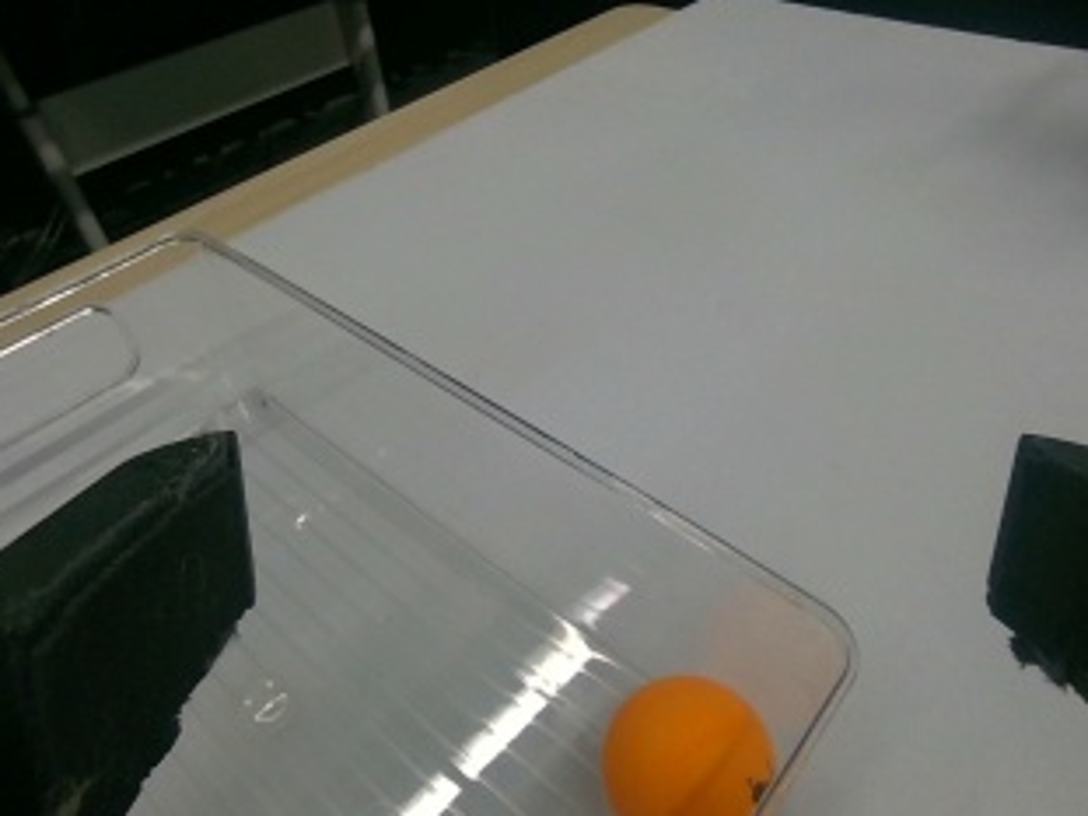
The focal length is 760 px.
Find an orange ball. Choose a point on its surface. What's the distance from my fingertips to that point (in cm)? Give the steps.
Where the fingertips would meet: pixel (617, 460), depth ≈ 11.4 cm
Orange ball: pixel (690, 751), depth ≈ 16.9 cm
Forward = object depth - fingertip depth = 16.9 - 11.4 = 5.5 cm
Right of the fingertips ≈ 2.1 cm
Down from the fingertips ≈ 6.9 cm
Distance = √(forward² + right² + down²) = √(5.5² + 2.1² + 6.9²) = 9.1 cm
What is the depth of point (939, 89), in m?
0.503
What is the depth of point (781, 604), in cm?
15.3
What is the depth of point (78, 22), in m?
1.521
